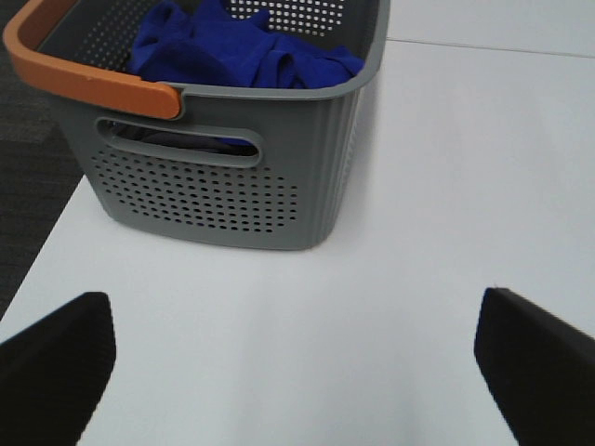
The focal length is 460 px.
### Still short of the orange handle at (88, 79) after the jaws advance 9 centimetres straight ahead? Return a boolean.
true

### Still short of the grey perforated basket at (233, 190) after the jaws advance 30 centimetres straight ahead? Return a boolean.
false

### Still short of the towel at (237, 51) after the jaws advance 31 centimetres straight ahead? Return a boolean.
true

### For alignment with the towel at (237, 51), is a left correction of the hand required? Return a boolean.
true

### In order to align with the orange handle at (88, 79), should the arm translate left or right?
left

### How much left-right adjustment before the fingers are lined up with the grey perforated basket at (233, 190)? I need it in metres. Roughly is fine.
0.05 metres left

